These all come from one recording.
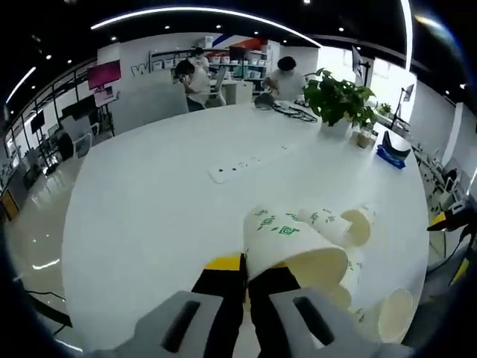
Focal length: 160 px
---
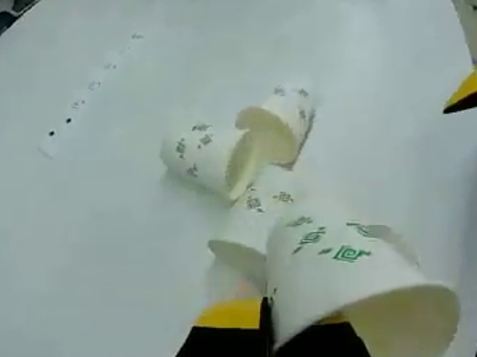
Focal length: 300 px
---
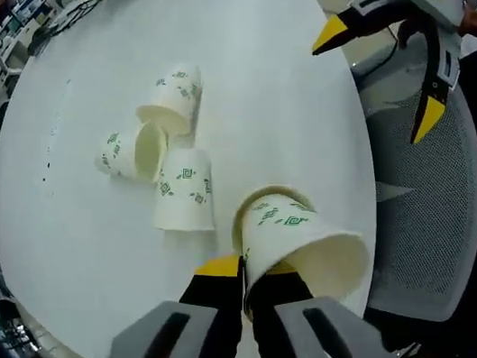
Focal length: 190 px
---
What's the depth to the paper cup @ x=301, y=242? 7.2 cm
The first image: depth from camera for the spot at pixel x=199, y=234 25.5 cm
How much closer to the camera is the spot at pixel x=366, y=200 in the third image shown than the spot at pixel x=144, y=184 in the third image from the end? 11.0 cm
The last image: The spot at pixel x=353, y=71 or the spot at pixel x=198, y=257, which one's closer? the spot at pixel x=198, y=257
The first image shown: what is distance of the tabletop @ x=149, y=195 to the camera 31.9 cm
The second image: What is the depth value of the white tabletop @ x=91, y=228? 30.5 cm
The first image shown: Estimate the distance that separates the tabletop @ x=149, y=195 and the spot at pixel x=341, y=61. 606.8 cm
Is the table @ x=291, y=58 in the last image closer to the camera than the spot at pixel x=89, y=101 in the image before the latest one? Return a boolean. true
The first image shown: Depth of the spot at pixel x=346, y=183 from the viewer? 37.4 cm
